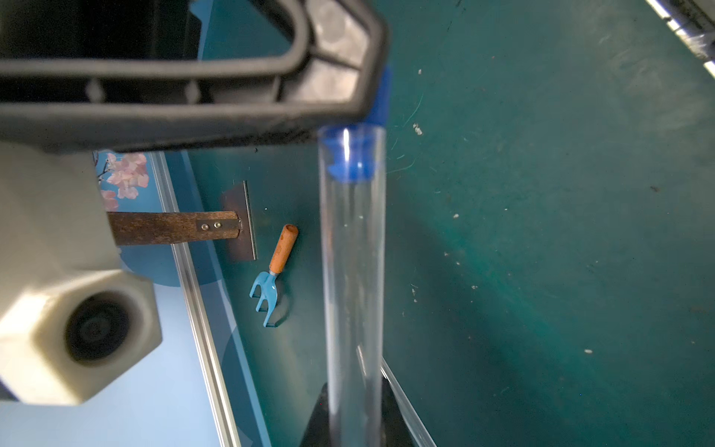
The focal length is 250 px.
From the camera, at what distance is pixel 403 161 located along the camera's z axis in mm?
231

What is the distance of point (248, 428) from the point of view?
1.662ft

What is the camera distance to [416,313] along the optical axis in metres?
0.242

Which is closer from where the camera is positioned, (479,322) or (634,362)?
(634,362)

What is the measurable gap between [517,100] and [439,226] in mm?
97

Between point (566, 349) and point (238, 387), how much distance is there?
0.568 metres

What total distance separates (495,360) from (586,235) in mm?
106

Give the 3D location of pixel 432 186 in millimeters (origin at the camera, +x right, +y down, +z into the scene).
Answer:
(68, -44, 215)

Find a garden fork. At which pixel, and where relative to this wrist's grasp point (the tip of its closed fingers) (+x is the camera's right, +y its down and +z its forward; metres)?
(270, 278), offset (-0.131, 0.006, 0.303)

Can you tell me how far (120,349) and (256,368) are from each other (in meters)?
0.533

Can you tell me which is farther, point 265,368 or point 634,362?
point 265,368

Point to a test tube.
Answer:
(354,270)

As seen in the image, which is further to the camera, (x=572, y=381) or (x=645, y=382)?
(x=572, y=381)

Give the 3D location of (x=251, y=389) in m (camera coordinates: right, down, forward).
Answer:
(-0.218, 0.299, 0.539)

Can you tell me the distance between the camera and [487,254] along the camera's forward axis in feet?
0.628

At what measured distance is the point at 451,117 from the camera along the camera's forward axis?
7.76 inches

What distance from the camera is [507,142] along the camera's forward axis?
17.3 centimetres

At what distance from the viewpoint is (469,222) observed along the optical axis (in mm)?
197

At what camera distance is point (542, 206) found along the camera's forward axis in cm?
16.4
